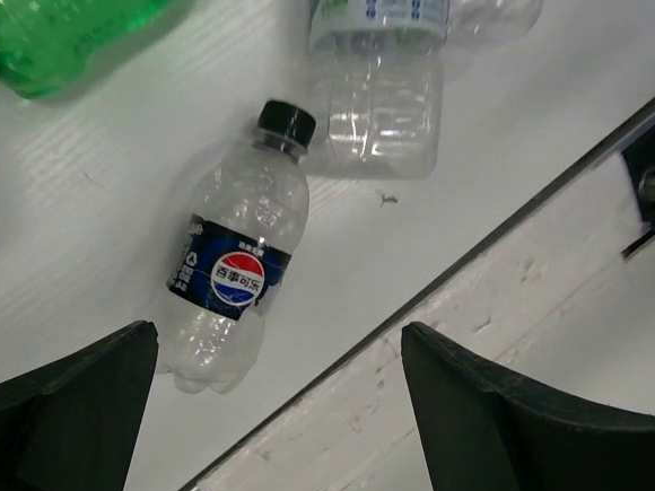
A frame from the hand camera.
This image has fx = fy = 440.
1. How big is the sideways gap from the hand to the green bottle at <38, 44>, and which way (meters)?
0.097 m left
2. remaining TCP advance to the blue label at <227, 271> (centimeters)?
Approximately 5.6 cm
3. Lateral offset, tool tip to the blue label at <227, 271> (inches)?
1.1 in left
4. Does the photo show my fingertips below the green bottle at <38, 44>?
Yes
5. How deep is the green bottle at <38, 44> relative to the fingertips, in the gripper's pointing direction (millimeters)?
Approximately 102 mm
